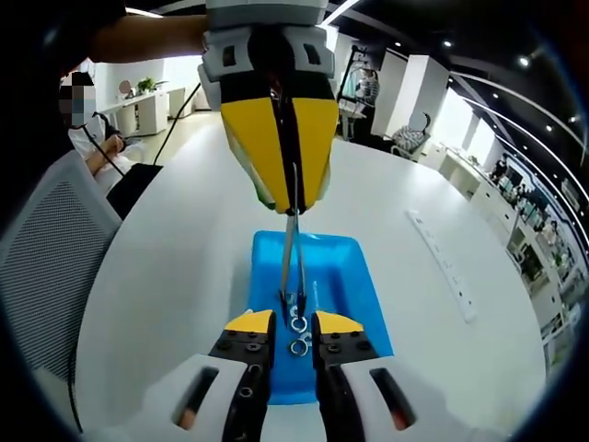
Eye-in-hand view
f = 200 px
[request] What's the camera depth reading for pixel (151, 187)? I need it in centimetres. A rough figure will do.
[reply] 30
[request] Estimate the distance from the camera to pixel (351, 129). I need it in centimetres. A rough figure will do.
[reply] 212
[request] So how far away from us is pixel (428, 163) in this picture? I need it in centimetres. A rough figure will do.
[reply] 255
[request] How far is pixel (207, 217) from where the picture was taken? I need it in centimetres. A rough figure will do.
[reply] 28
[request] How far is pixel (193, 132) from pixel (428, 163)? I need it in centimetres. A rough figure will do.
[reply] 381
[request] What's the front-to-back distance from pixel (315, 288) to pixel (193, 132), relative to the camera? I need it in centimetres. A rough figure will do.
[reply] 227
